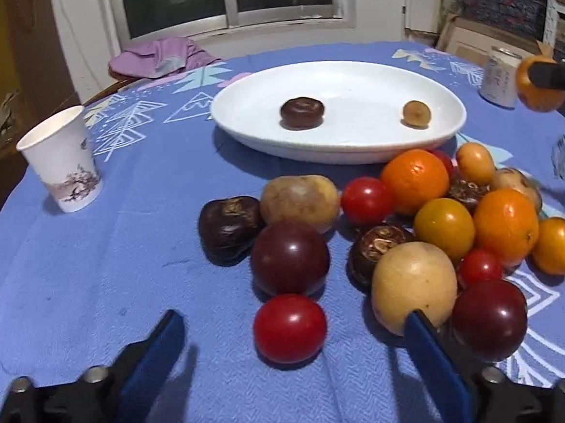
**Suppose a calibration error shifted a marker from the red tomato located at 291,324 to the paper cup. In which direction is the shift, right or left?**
Left

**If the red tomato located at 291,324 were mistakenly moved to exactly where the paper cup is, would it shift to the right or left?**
Left

